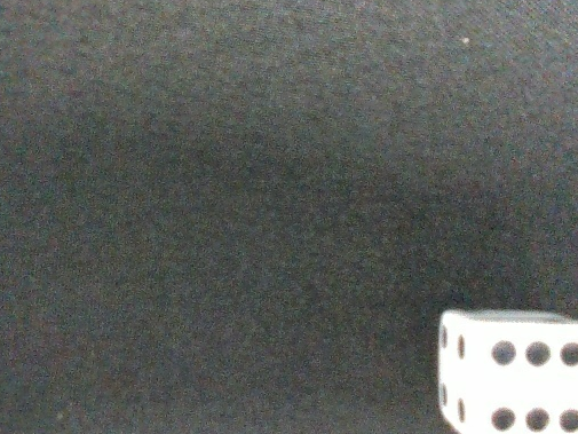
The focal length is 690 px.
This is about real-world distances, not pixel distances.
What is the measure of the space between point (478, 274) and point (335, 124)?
0.031 meters

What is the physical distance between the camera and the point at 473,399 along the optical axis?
89mm

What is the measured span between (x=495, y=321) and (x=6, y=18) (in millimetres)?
83

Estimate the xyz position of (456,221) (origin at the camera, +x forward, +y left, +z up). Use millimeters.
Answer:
(106, -25, -1)

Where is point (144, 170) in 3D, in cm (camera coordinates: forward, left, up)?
(10.5, 2.2, 0.7)

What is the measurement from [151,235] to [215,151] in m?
0.016

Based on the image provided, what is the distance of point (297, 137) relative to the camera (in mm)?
106

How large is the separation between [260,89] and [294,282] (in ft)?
0.097

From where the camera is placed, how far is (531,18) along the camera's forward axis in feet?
0.352

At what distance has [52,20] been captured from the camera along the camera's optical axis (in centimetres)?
10.6

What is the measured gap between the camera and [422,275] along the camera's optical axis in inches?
4.15

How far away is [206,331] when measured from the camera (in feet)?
0.343

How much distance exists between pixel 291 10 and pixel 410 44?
0.019 meters

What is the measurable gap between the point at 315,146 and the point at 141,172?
0.088ft

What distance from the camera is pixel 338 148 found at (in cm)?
10.6

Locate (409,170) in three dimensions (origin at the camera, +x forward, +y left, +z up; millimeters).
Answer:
(106, -18, 7)

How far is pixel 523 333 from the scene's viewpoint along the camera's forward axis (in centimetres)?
8.9

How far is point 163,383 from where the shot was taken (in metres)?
0.104
